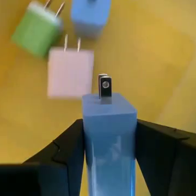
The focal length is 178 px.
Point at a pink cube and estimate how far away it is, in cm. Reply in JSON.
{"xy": [69, 72], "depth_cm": 16.0}
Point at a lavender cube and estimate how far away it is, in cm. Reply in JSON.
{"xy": [109, 128], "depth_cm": 8.6}
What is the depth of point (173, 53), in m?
0.194
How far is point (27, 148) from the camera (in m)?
0.196
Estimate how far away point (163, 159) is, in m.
0.065
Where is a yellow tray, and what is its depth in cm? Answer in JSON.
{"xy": [175, 60], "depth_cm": 19.6}
